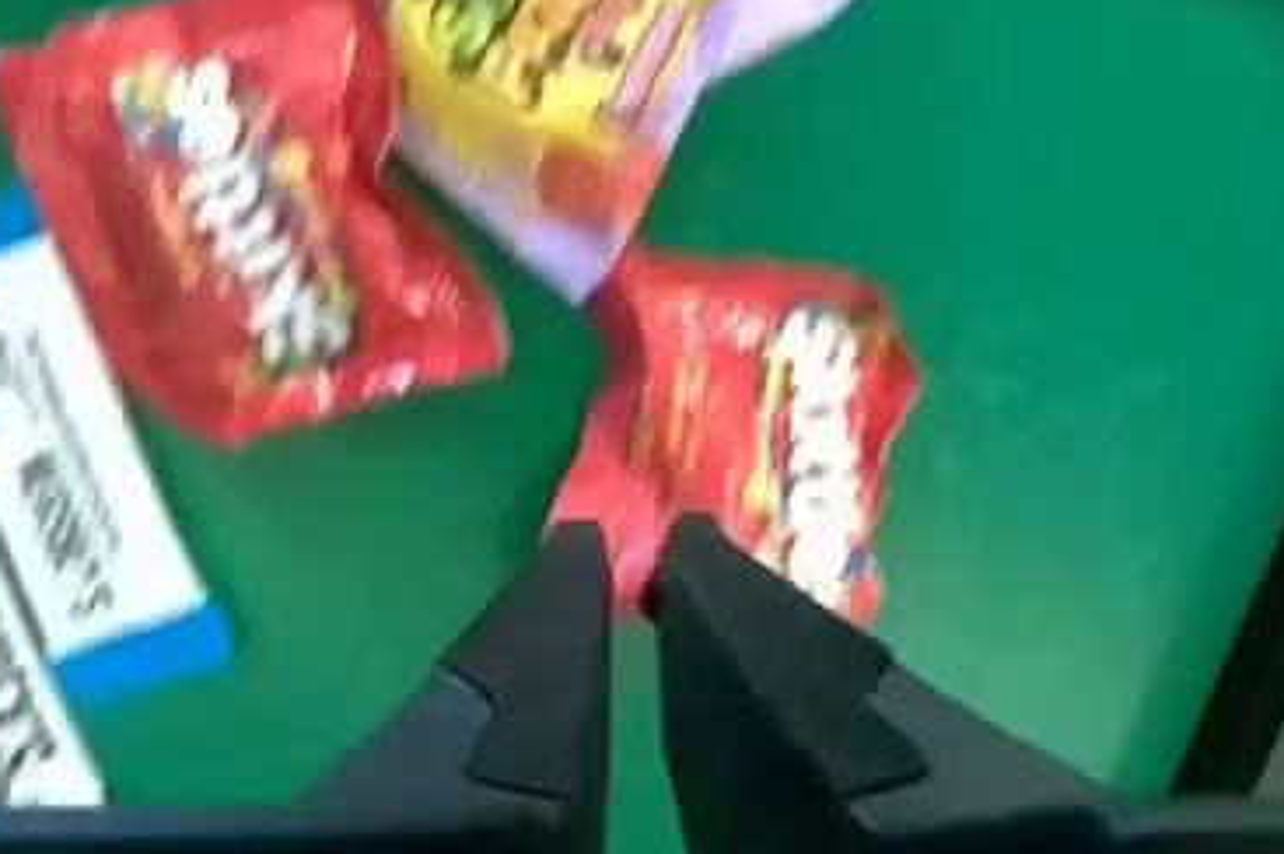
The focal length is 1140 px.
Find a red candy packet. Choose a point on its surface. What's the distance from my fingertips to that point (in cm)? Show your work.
Where the fingertips would meet: pixel (644, 565), depth ~ 10.9 cm
Red candy packet: pixel (285, 299), depth ~ 20.1 cm
Forward = object depth - fingertip depth = 20.1 - 10.9 = 9.2 cm
Right of the fingertips ~ -5.5 cm
Down from the fingertips ~ -3.1 cm
Total distance = sqrt(forward**2 + right**2 + down**2) = sqrt(9.2**2 + (-5.5)**2 + (-3.1)**2) = 11.2 cm
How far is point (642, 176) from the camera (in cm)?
20.3
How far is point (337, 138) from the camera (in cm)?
19.9
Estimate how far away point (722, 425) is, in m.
0.204
